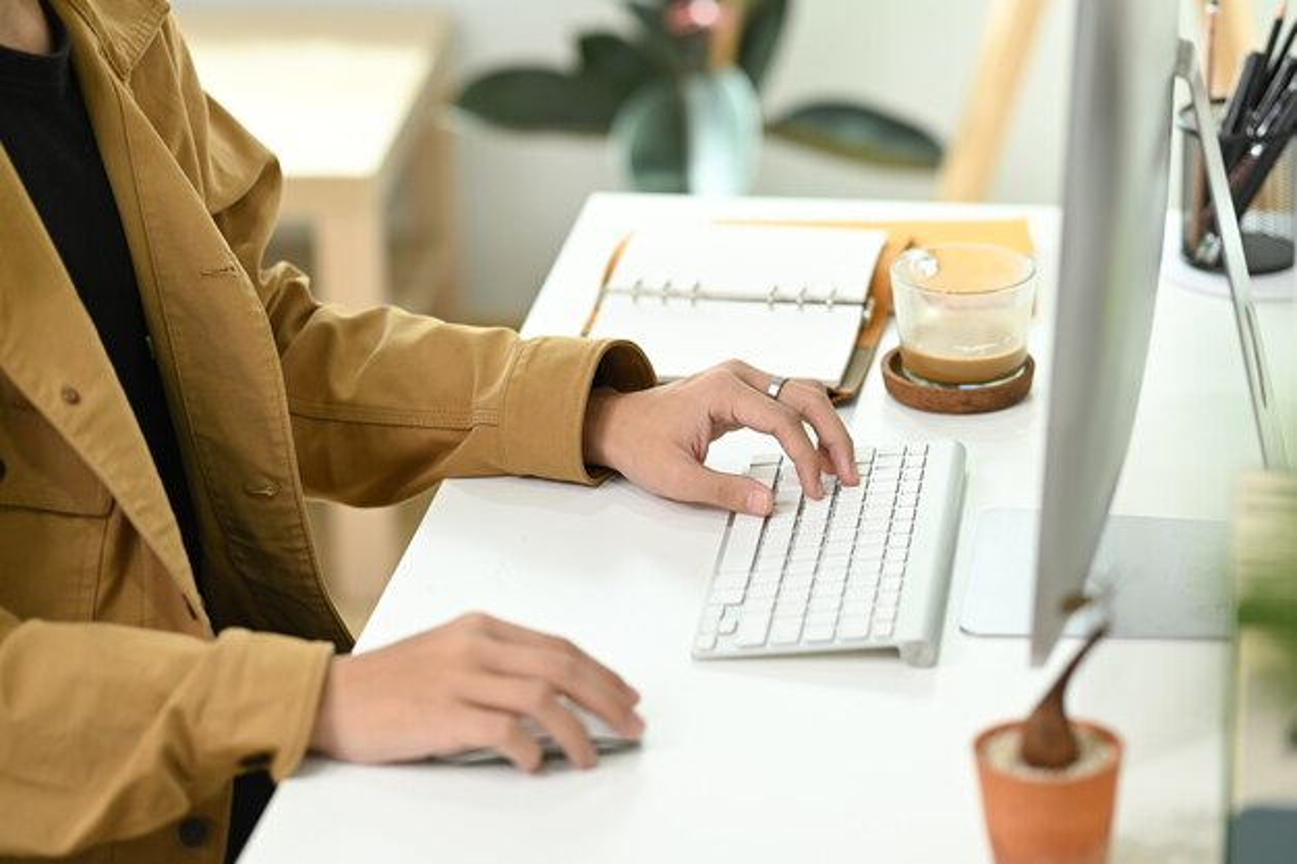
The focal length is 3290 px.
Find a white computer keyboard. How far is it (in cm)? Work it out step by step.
Position in the image: (840, 560)
Endpoints: (695, 641), (962, 496)
Apparent size = √((962 − 695)² + (641 − 496)²) = 304 px
True size ≈ 16.5 cm
Depth = focal length × true size / apparent size = 3290 × 16.5 / 304 = 178.6 cm
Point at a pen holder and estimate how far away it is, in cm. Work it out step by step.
Position in the image: (1252, 208)
Endpoints: (1188, 108), (1264, 272)
Apparent size = √((1264 − 1188)² + (272 − 108)²) = 181 px
True size ≈ 11.9 cm
Depth = focal length × true size / apparent size = 3290 × 11.9 / 181 = 216.3 cm
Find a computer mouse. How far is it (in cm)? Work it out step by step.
Position in the image: (550, 744)
Endpoints: (438, 759), (637, 740)
Apparent size = √((637 − 438)² + (759 − 740)²) = 200 px
True size ≈ 10.0 cm
Depth = focal length × true size / apparent size = 3290 × 10.0 / 200 = 164.5 cm
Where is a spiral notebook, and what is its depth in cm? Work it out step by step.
Position in the image: (742, 297)
Endpoints: (597, 299), (869, 295)
Apparent size = √((869 − 597)² + (299 − 295)²) = 272 px
True size ≈ 17.7 cm
Depth = focal length × true size / apparent size = 3290 × 17.7 / 272 = 214.1 cm
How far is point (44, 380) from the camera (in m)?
1.747
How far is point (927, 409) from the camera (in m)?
2.007
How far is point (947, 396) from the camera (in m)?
1.998
